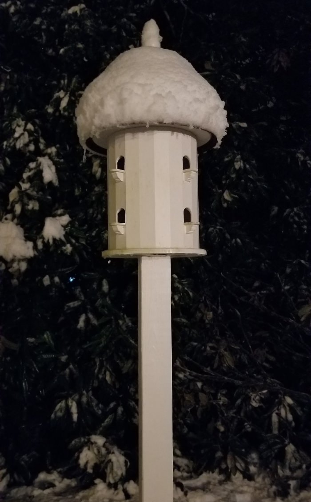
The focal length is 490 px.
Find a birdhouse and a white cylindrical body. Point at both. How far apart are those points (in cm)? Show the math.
Birdhouse: at (150, 146), depth ~ 143.8 cm
White cylindrical body: at (152, 192), depth ~ 142.9 cm
Gap in the image plane ~ 13.9 cm
Depth gap = 143.8 - 142.9 = 0.9 cm
Total distance = sqrt(gap in the image plane**2 + depth gap**2) = sqrt(13.9**2 + 0.9**2) = 13.9 cm
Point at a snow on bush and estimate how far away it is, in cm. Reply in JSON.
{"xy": [54, 228], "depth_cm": 180.1}
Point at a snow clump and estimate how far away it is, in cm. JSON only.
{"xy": [149, 94], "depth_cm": 136.9}
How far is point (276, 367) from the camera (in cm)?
182.0
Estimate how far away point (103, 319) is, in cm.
180.3
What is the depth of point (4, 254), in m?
1.79
